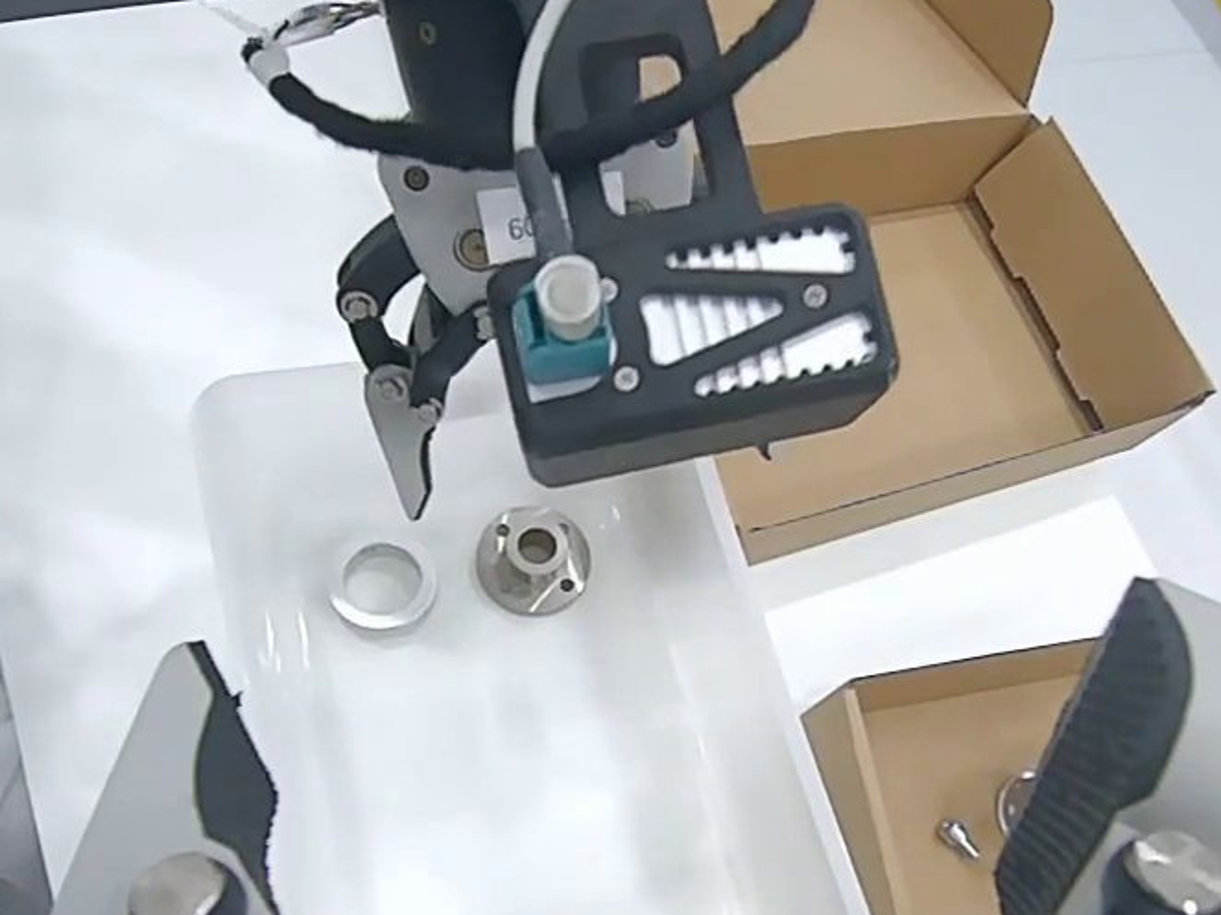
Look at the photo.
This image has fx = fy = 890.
Does the hub have a width larger than 21 mm? Reply YES or NO. -> YES
